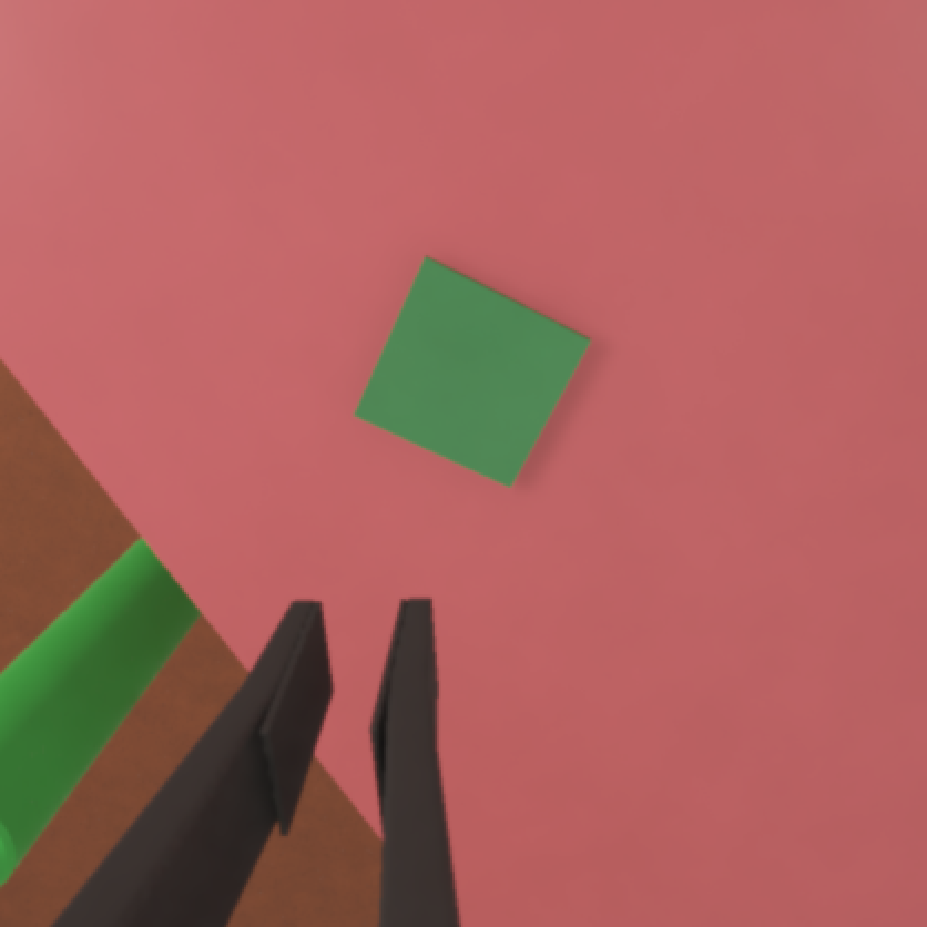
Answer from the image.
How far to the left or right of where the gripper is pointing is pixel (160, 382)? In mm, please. left: 141
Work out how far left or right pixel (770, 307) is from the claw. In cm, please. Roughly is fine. right: 15
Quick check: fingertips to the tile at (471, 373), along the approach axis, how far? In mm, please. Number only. 208
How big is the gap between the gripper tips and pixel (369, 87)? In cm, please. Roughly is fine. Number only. 25
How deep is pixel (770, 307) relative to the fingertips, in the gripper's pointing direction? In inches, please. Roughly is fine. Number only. 8
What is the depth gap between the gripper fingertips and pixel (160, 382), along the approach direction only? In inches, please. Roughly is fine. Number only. 9
